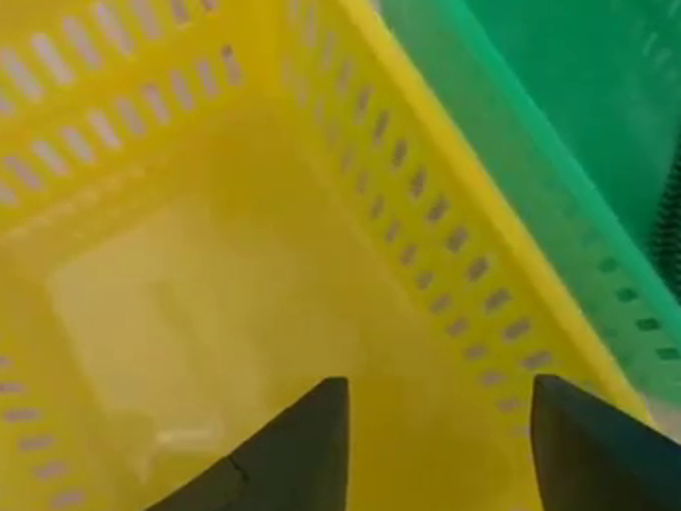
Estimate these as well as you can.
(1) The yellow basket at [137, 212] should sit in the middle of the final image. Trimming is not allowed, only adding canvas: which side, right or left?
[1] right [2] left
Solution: 2
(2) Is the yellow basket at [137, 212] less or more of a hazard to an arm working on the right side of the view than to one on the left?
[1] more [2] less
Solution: 2
